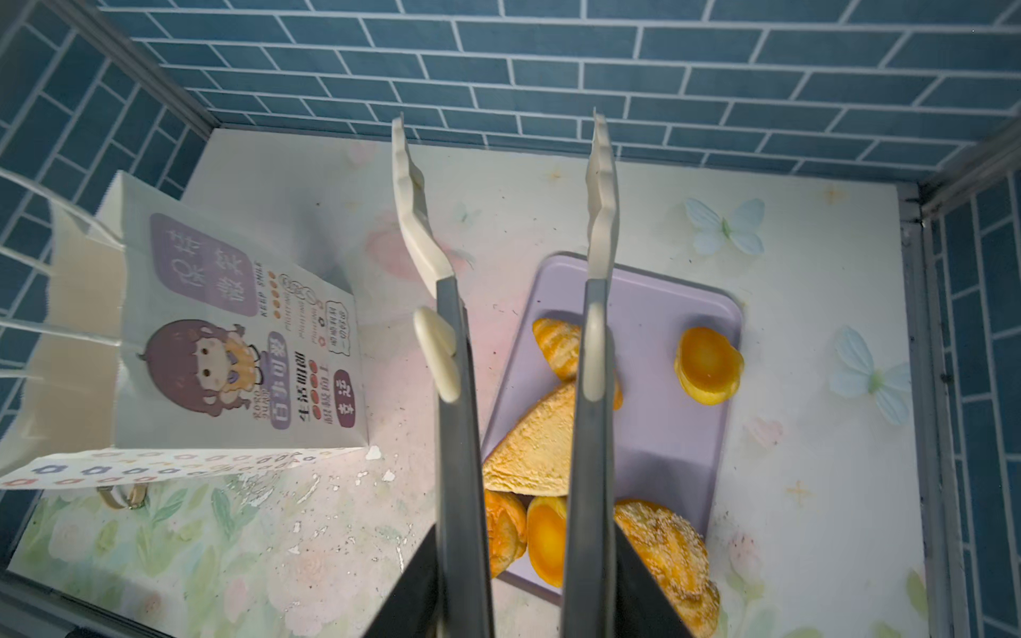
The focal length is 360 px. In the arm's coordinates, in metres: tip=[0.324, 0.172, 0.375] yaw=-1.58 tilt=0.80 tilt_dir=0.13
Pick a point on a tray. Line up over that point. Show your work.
Tray: at (668, 430)
Spot straight below the gripper: (515, 540)
Offset right in the picture ~ 0.135 m
Offset up in the picture ~ 0.053 m
Picture right, in the arm's axes = (cos(yaw), sin(yaw)) = (cos(-1.58), sin(-1.58)) = (-0.009, -1.000)
Picture up, in the arm's axes = (-sin(yaw), cos(yaw)) = (1.000, -0.009)
Move = offset right * picture right + offset up * picture up = 0.135 * (-0.009, -1.000) + 0.053 * (1.000, -0.009) = (0.052, -0.135) m
New position = tip + move = (0.324, 0.172) + (0.052, -0.135) = (0.376, 0.037) m
Distance to move = sqrt(0.052**2 + (-0.135)**2) = 0.145 m
Lined up before moving (within 0.02 m)? 0.145 >= 0.02, so no
